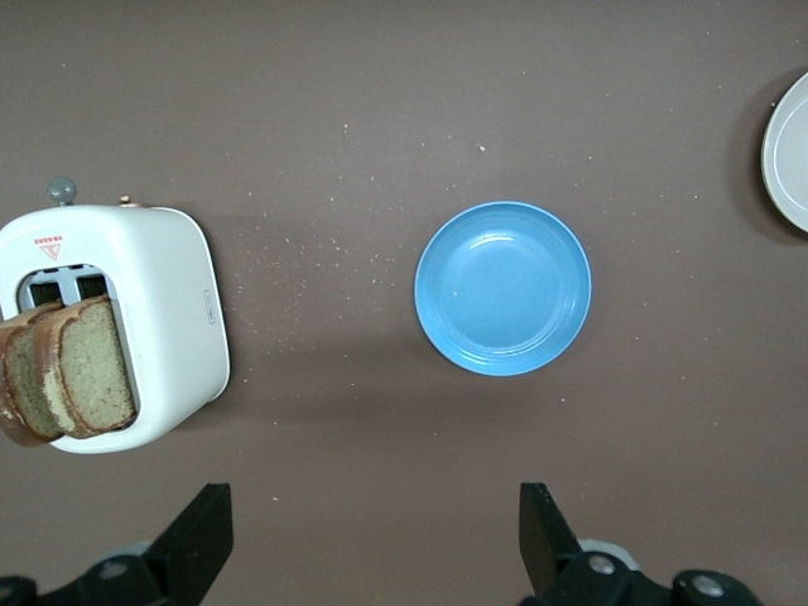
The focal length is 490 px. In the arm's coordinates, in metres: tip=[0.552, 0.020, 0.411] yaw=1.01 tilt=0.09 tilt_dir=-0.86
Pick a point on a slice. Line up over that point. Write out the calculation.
Slice: at (77, 344)
Spot straight below the gripper: (409, 298)
Offset right in the image ~ -0.252 m
Offset up in the image ~ 0.001 m
Image right, in the arm's axes = (cos(yaw), sin(yaw)) = (cos(1.01), sin(1.01)) = (0.532, 0.847)
Image up, in the arm's axes = (-sin(yaw), cos(yaw)) = (-0.847, 0.532)
Move = offset right * image right + offset up * image up = -0.252 * (0.532, 0.847) + 0.001 * (-0.847, 0.532) = (-0.135, -0.213) m
Goal = tip + move = (0.552, 0.020) + (-0.135, -0.213) = (0.417, -0.193) m
Distance to move = sqrt((-0.135)**2 + (-0.213)**2) = 0.252 m
Lined up to begin with (within 0.02 m)? 0.252 >= 0.02, so no
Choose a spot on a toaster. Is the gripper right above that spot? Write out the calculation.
Toaster: at (142, 255)
Spot straight below the gripper: (409, 298)
Offset right in the image ~ -0.231 m
Offset up in the image ~ 0.065 m
Image right, in the arm's axes = (cos(yaw), sin(yaw)) = (cos(1.01), sin(1.01)) = (0.532, 0.847)
Image up, in the arm's axes = (-sin(yaw), cos(yaw)) = (-0.847, 0.532)
Move = offset right * image right + offset up * image up = -0.231 * (0.532, 0.847) + 0.065 * (-0.847, 0.532) = (-0.178, -0.161) m
Goal = tip + move = (0.552, 0.020) + (-0.178, -0.161) = (0.374, -0.141) m
Distance to move = sqrt((-0.178)**2 + (-0.161)**2) = 0.240 m
Lined up (within 0.02 m)? 0.240 >= 0.02, so no
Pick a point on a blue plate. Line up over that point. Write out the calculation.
Blue plate: at (503, 278)
Spot straight below the gripper: (409, 298)
Offset right in the image ~ 0.109 m
Offset up in the image ~ 0.024 m
Image right, in the arm's axes = (cos(yaw), sin(yaw)) = (cos(1.01), sin(1.01)) = (0.532, 0.847)
Image up, in the arm's axes = (-sin(yaw), cos(yaw)) = (-0.847, 0.532)
Move = offset right * image right + offset up * image up = 0.109 * (0.532, 0.847) + 0.024 * (-0.847, 0.532) = (0.038, 0.105) m
Goal = tip + move = (0.552, 0.020) + (0.038, 0.105) = (0.590, 0.125) m
Distance to move = sqrt(0.038**2 + 0.105**2) = 0.112 m
Lined up to begin with (within 0.02 m)? 0.112 >= 0.02, so no
